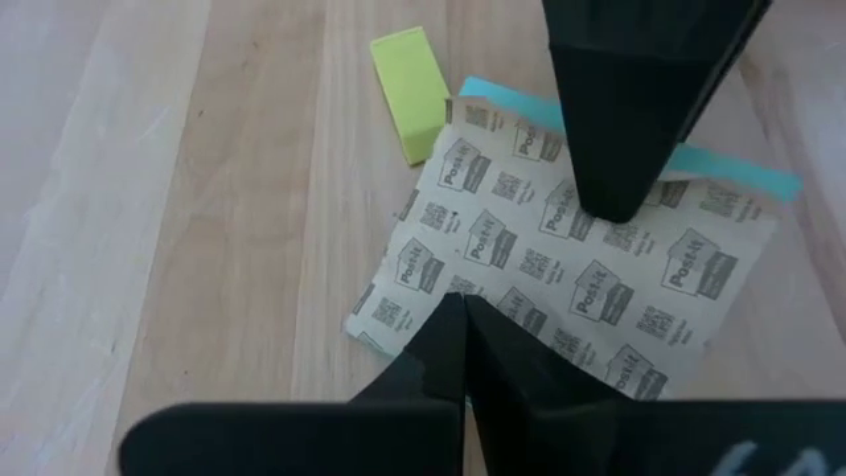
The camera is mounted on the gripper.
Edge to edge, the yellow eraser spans 0.6 in.
